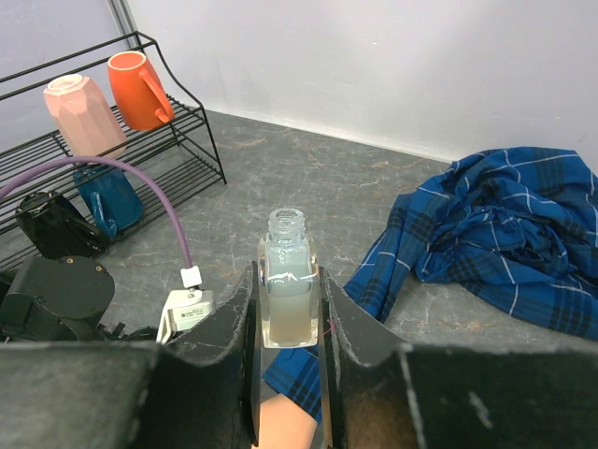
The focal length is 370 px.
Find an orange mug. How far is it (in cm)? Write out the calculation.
Location: (144, 105)
Edge pixels: (116, 100), (159, 79)
Apparent span = √((159 − 116)² + (100 − 79)²) = 48 px
Physical span ≈ 7.6 cm
Distance = focal length × physical span ÷ apparent span = 370 × 7.6 ÷ 48 = 58.6 cm
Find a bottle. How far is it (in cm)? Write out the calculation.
Location: (290, 276)
Edge pixels: (287, 208), (290, 347)
Apparent span = √((290 − 287)² + (347 − 208)²) = 139 px
Physical span ≈ 5.4 cm
Distance = focal length × physical span ÷ apparent span = 370 × 5.4 ÷ 139 = 14.4 cm
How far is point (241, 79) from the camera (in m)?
0.854
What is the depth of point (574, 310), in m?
0.449
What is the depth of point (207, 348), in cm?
7.6
